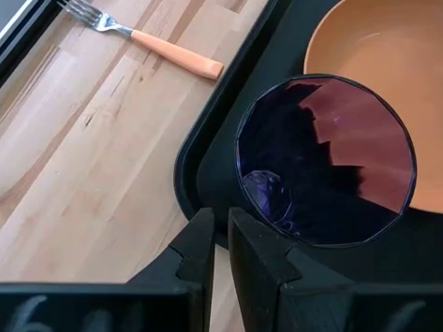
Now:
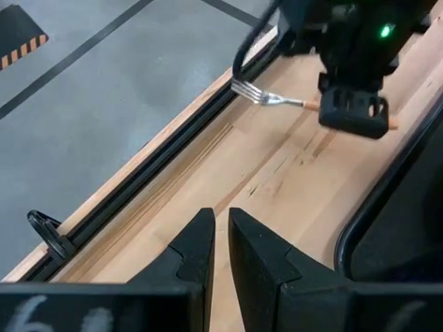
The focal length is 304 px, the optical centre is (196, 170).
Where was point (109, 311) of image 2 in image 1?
on the gripper
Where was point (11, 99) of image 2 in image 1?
out of view
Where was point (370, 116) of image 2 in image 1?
moved
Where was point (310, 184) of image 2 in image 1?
[152, 101]
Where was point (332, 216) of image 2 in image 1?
[177, 132]
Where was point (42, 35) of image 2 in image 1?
out of view
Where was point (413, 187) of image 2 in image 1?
[258, 86]
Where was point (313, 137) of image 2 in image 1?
[152, 47]
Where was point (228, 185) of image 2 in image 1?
[60, 119]
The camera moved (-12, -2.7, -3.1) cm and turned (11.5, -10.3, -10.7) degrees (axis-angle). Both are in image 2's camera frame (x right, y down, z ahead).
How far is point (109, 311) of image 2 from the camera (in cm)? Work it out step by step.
Same point in image 1: it moves with the camera, so can't triangulate
Estimated depth ~ 3.5 cm
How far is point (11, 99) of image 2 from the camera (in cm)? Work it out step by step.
Same point in image 1: out of view, so can't triangulate
Estimated depth ~ 164.5 cm
